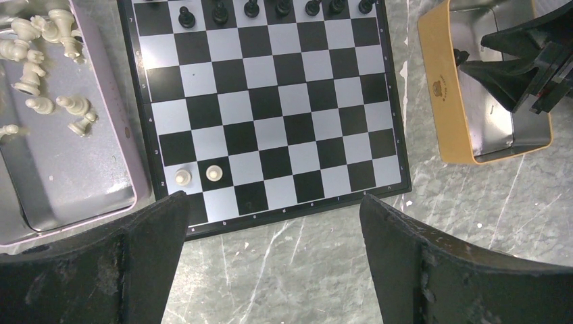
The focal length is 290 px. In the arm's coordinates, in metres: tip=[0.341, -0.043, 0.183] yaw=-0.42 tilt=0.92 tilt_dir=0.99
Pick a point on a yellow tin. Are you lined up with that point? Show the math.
Yellow tin: pixel (439, 101)
Going straight down, the gripper lands at: (248, 182)
Error right in the picture: about 0.228 m
Error up in the picture: about 0.097 m
Picture right, in the arm's axes = (cos(yaw), sin(yaw)) = (cos(-0.42), sin(-0.42)) = (0.913, -0.408)
Picture up, in the arm's axes = (-sin(yaw), cos(yaw)) = (0.408, 0.913)
Move = error right * picture right + error up * picture up = 0.228 * (0.913, -0.408) + 0.097 * (0.408, 0.913) = (0.248, -0.004) m
Target = tip + move = (0.341, -0.043) + (0.248, -0.004) = (0.589, -0.047) m
Distance to move = sqrt(0.248^2 + (-0.004)^2) = 0.248 m
Lined up (within 0.02 m)? 0.248 >= 0.02, so no
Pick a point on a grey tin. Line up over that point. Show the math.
Grey tin: pixel (128, 169)
Going straight down, the gripper lands at: (248, 182)
Error right in the picture: about -0.106 m
Error up in the picture: about 0.012 m
Picture right, in the arm's axes = (cos(yaw), sin(yaw)) = (cos(-0.42), sin(-0.42)) = (0.913, -0.408)
Picture up, in the arm's axes = (-sin(yaw), cos(yaw)) = (0.408, 0.913)
Move = error right * picture right + error up * picture up = -0.106 * (0.913, -0.408) + 0.012 * (0.408, 0.913) = (-0.092, 0.054) m
Target = tip + move = (0.341, -0.043) + (-0.092, 0.054) = (0.249, 0.011) m
Distance to move = sqrt((-0.092)^2 + 0.054^2) = 0.107 m
Lined up before the move (within 0.02 m)? 0.107 >= 0.02, so no
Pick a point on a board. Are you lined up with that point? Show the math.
Board: pixel (269, 101)
Going straight down, the gripper lands at: (248, 182)
Error right in the picture: about 0.021 m
Error up in the picture: about 0.085 m
Picture right, in the arm's axes = (cos(yaw), sin(yaw)) = (cos(-0.42), sin(-0.42)) = (0.913, -0.408)
Picture up, in the arm's axes = (-sin(yaw), cos(yaw)) = (0.408, 0.913)
Move = error right * picture right + error up * picture up = 0.021 * (0.913, -0.408) + 0.085 * (0.408, 0.913) = (0.054, 0.069) m
Target = tip + move = (0.341, -0.043) + (0.054, 0.069) = (0.395, 0.026) m
Distance to move = sqrt(0.054^2 + 0.069^2) = 0.088 m
Lined up (within 0.02 m)? 0.088 >= 0.02, so no
